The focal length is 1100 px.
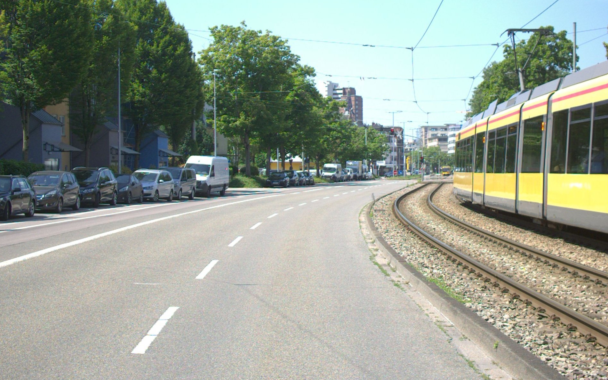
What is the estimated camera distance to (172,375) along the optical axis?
808 centimetres

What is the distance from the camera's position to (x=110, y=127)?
225 feet

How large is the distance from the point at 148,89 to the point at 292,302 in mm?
61012

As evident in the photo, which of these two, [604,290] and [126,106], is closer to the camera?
[604,290]

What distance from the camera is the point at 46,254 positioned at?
18512 mm

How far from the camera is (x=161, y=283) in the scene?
14268 millimetres

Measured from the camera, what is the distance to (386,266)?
57.1ft

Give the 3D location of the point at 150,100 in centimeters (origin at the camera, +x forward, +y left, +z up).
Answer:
(7263, 1019, 589)

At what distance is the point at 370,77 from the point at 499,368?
44924 mm

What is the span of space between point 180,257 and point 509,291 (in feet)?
21.4

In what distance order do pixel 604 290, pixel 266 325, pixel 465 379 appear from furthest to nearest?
pixel 604 290
pixel 266 325
pixel 465 379

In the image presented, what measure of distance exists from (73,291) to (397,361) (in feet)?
17.9

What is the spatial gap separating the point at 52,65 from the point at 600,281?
40569 millimetres

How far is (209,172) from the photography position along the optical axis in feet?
232

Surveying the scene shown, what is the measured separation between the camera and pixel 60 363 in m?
8.50

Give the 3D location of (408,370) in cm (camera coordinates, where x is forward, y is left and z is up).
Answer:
(844, -80, -138)

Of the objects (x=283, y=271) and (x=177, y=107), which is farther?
(x=177, y=107)

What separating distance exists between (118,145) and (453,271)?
54.5 meters

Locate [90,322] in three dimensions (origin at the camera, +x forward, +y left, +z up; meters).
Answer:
(10.78, 2.10, -1.29)

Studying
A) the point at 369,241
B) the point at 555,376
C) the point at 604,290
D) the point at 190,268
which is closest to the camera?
the point at 555,376

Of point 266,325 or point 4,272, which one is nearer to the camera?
point 266,325

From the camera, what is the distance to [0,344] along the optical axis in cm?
924

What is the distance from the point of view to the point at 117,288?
44.7 feet
